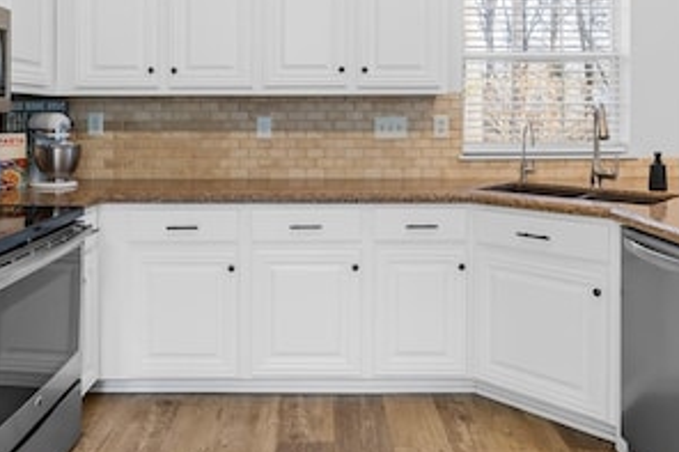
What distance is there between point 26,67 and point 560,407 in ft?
8.75

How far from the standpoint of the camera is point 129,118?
153 inches

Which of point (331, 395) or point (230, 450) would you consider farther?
point (331, 395)

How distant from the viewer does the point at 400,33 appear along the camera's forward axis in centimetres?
351

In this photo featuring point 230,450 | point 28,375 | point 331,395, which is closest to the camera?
point 28,375

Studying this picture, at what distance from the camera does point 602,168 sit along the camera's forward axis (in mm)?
3831

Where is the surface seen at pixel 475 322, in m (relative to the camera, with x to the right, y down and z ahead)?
(0.59, 0.41, 3.34)

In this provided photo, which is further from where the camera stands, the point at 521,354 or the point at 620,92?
the point at 620,92

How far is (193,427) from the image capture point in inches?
122

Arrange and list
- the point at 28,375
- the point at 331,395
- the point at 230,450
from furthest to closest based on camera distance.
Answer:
the point at 331,395 → the point at 230,450 → the point at 28,375

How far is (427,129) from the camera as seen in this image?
3893 millimetres

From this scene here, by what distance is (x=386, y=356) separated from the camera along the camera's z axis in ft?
11.1

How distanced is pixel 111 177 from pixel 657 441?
279 centimetres

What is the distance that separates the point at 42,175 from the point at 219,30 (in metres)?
1.17

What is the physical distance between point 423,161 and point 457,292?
0.85 m

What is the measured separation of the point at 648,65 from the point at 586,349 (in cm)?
173

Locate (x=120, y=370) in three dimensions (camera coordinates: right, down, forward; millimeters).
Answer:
(-950, 610, 3357)

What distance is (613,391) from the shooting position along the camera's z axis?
2.87 metres

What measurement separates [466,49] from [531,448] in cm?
200

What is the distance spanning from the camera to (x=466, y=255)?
10.9ft

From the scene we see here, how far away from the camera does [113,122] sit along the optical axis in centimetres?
390

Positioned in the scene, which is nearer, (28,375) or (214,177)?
(28,375)

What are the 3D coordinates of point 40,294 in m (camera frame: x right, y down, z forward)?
(-0.98, 0.21, 2.50)
